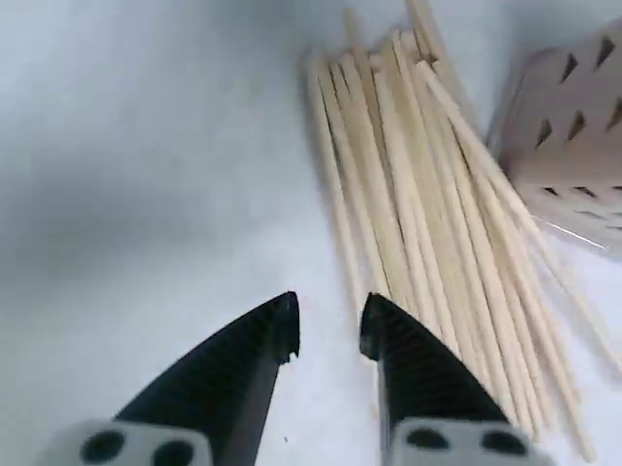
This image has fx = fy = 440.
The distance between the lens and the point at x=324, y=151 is 7 inches.
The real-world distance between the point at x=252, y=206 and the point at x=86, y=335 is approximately 3 inches.
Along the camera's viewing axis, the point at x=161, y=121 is 6 inches out.
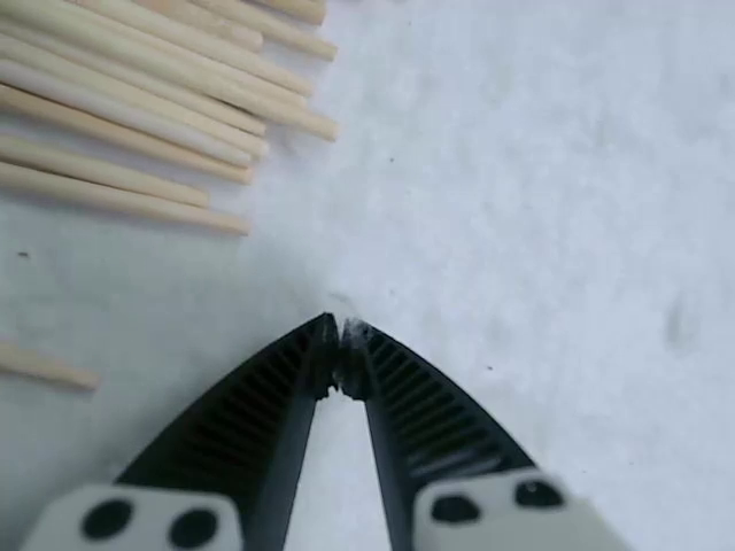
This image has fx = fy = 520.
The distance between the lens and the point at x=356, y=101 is 6 inches.
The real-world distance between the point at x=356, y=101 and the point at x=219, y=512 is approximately 4 inches.
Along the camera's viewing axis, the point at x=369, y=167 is 6 inches out.
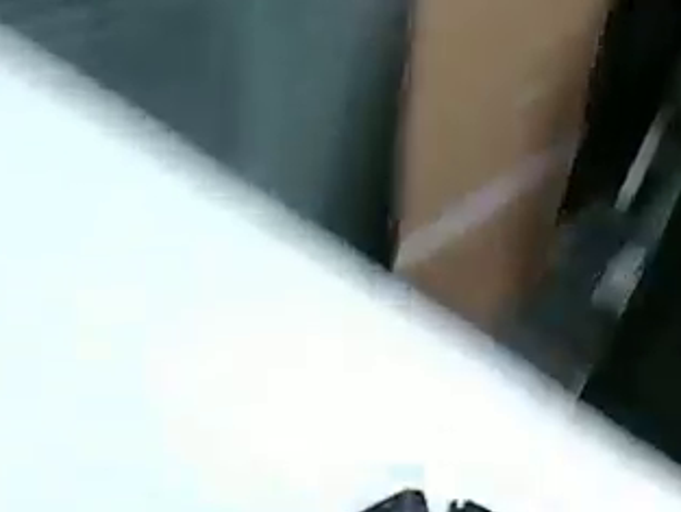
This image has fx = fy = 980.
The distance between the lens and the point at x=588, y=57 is 55 inches.
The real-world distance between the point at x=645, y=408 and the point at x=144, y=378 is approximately 17 inches.
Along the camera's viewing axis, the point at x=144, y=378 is 17 inches out.
